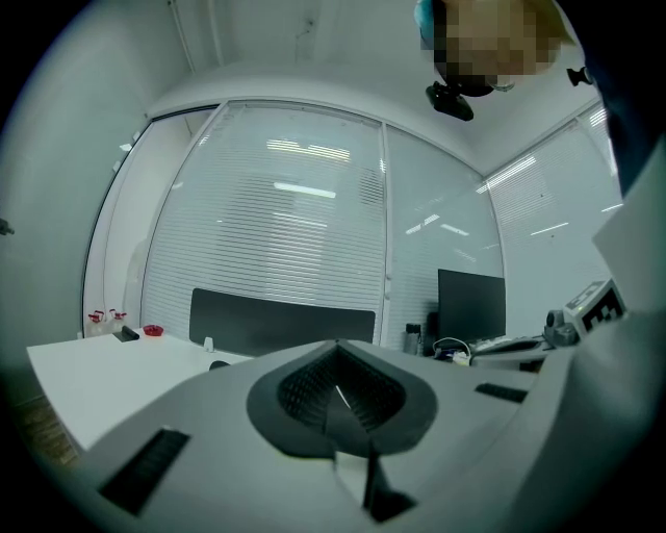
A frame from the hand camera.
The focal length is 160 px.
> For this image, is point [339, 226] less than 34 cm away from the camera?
nope
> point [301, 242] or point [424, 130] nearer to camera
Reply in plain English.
From the camera's viewpoint, the closer of point [301, 242] and point [424, 130] is point [301, 242].
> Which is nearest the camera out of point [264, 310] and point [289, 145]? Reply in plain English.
Of the two, point [264, 310] and point [289, 145], the one nearest the camera is point [264, 310].
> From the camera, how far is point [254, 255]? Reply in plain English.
Looking through the camera, point [254, 255] is about 64.6 cm away.
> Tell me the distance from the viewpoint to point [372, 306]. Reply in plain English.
Relative to the camera, point [372, 306] sits at a depth of 71.5 cm.
